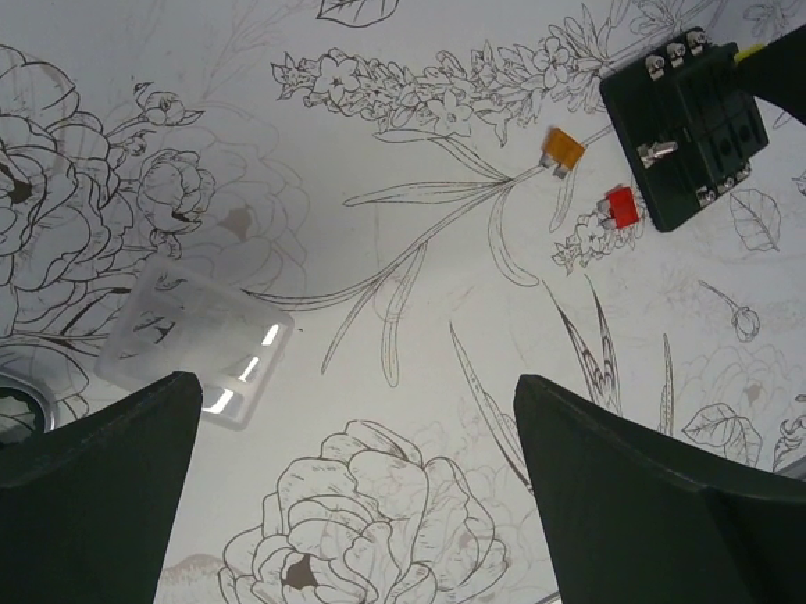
Is the red fuse at (619, 211) right of the gripper or left of it? Answer: Right
What distance is the small yellow fuse at (563, 150) from the robot's fingertips in centimetres? Answer: 18.2 cm
Looking down the gripper's axis, how far ahead of the tips is the red fuse at (619, 211) in centimetres? Answer: 13.5 cm
